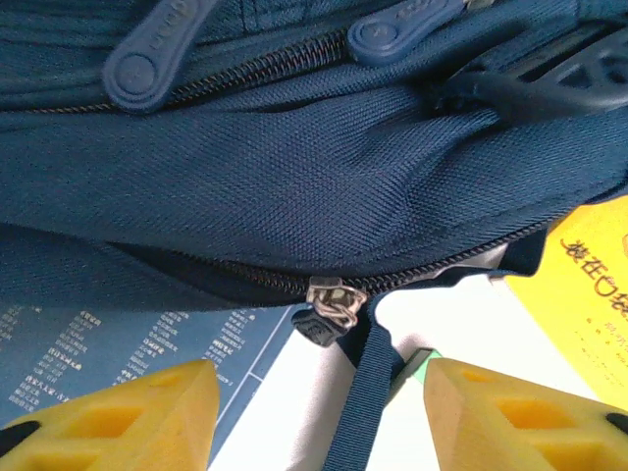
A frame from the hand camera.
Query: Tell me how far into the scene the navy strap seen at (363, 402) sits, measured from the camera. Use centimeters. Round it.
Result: Approximately 20 centimeters
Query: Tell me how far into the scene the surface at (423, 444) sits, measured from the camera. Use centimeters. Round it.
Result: Approximately 20 centimeters
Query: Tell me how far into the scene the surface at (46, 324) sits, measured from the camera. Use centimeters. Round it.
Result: Approximately 18 centimeters
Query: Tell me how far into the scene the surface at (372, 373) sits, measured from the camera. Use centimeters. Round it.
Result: Approximately 20 centimeters
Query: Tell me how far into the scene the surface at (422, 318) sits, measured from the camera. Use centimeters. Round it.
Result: Approximately 23 centimeters
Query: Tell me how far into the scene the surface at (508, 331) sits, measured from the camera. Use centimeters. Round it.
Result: Approximately 24 centimeters
